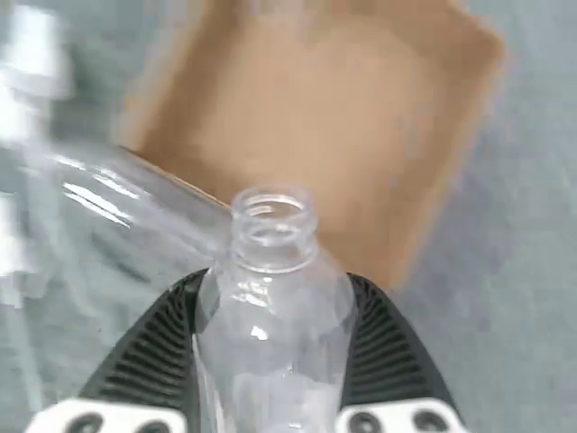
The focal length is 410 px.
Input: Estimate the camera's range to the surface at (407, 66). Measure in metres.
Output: About 0.288 meters
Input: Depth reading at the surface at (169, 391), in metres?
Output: About 0.085 meters
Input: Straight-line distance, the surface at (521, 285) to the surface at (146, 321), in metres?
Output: About 0.282 meters
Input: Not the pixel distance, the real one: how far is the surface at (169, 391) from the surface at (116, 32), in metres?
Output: About 0.242 meters
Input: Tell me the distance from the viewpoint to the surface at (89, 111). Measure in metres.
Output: About 0.251 meters
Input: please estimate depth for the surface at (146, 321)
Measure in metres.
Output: About 0.102 meters
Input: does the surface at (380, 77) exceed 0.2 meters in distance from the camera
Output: Yes
